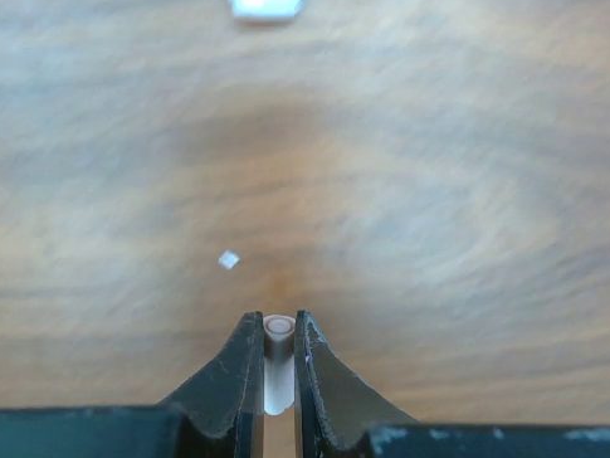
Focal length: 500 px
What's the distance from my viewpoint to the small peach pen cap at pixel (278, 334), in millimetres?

About 143 mm from the camera.

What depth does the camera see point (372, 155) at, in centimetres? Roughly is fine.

Depth: 16 cm.

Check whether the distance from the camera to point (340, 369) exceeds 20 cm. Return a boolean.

False

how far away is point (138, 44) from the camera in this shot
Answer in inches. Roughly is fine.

6 in, roughly.

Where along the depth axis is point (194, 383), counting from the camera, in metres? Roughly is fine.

The depth is 0.09 m.

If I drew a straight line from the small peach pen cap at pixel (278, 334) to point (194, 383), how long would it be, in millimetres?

Just about 55 mm.

